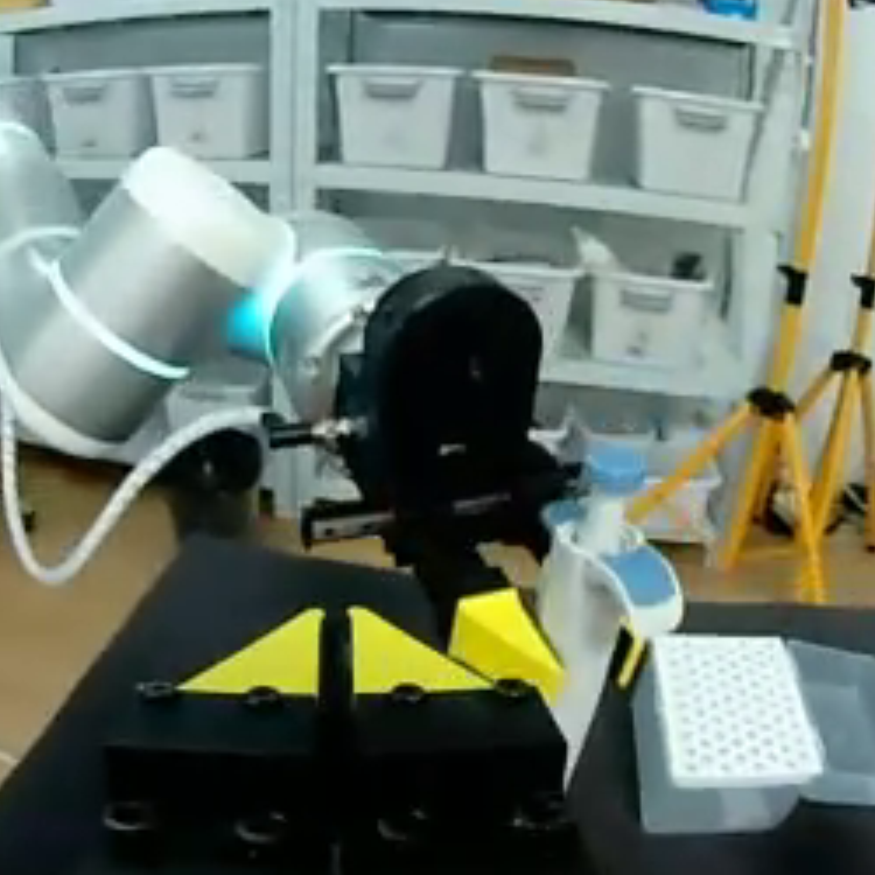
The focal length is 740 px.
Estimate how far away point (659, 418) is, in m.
1.952
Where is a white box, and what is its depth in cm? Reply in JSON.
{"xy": [390, 106], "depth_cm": 158.2}
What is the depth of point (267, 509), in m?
2.029
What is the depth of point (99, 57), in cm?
216.7
